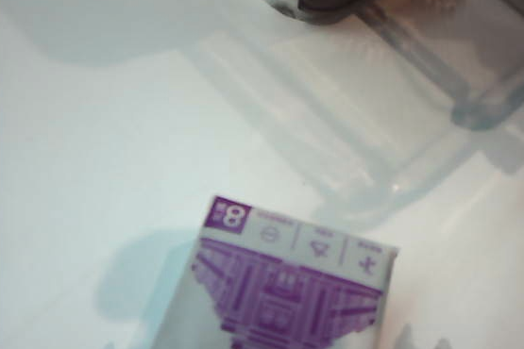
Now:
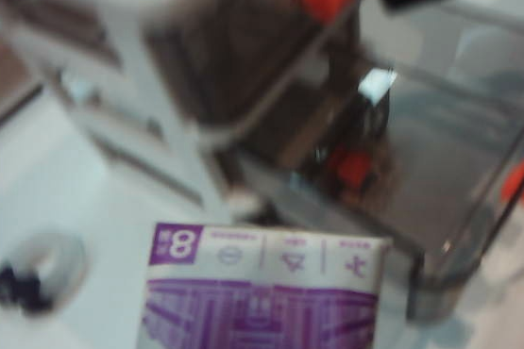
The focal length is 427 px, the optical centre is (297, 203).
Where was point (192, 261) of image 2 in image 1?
moved
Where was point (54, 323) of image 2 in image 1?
out of view
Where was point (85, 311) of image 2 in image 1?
[21, 4]
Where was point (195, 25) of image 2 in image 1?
out of view
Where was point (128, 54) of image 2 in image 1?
out of view
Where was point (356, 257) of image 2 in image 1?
moved
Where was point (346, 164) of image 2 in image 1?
out of view
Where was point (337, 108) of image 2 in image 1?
out of view
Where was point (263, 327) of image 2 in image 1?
moved
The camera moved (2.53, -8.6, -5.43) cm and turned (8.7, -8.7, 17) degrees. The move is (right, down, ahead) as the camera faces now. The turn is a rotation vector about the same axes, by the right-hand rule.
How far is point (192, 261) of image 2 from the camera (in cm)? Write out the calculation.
Same point in image 1: it moved, so can't triangulate
Depth by eye ≈ 9.1 cm
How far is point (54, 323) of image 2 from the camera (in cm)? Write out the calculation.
Same point in image 1: out of view, so can't triangulate
Depth by eye ≈ 25.7 cm
